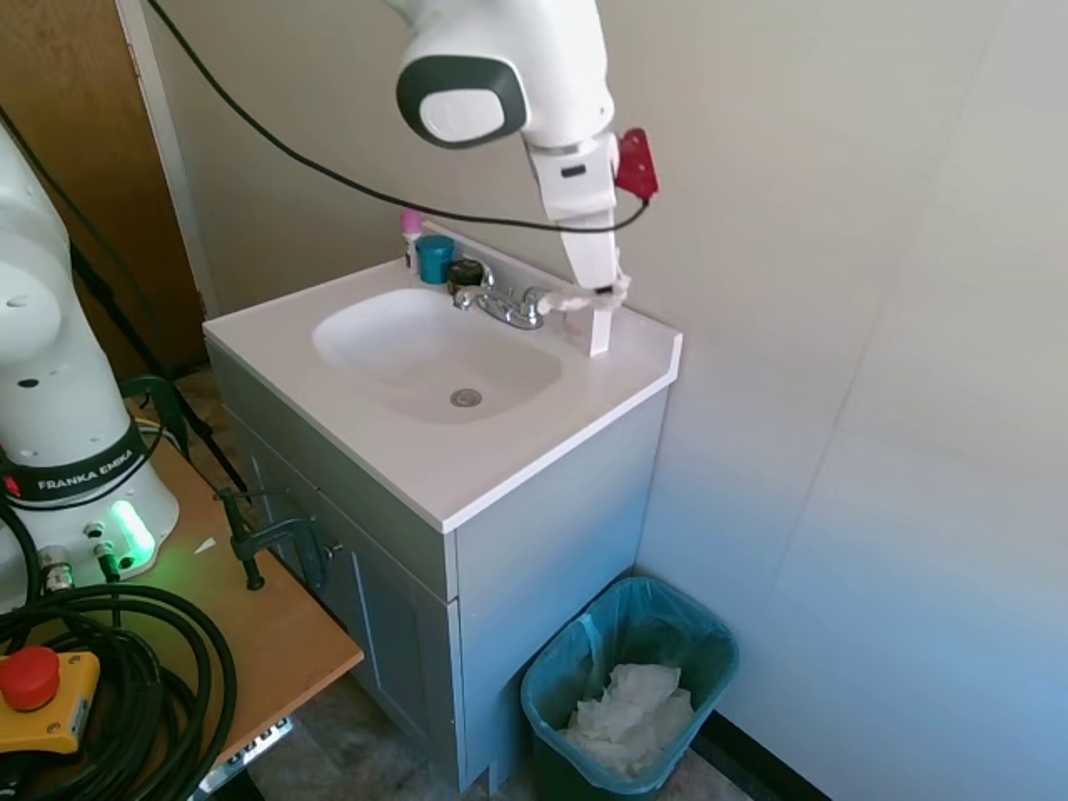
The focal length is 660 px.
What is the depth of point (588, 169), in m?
0.571
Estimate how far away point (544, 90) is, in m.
0.532
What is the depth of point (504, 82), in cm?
51.9
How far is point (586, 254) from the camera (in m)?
0.598
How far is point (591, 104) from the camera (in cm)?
55.3
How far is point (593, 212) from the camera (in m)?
0.582
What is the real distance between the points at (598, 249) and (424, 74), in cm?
20.3
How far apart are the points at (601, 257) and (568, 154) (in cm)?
9.4
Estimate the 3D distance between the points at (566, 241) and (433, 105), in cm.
15.8
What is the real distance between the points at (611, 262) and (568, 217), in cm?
5.8
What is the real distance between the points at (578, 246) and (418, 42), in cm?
21.1
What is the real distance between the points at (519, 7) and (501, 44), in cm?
3.1
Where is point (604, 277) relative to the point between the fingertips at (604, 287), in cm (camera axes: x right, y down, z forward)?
-1.6, 1.6, -14.7
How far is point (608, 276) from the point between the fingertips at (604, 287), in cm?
15.0
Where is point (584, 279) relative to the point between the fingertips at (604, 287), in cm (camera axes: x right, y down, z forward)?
-3.5, 1.7, -14.6
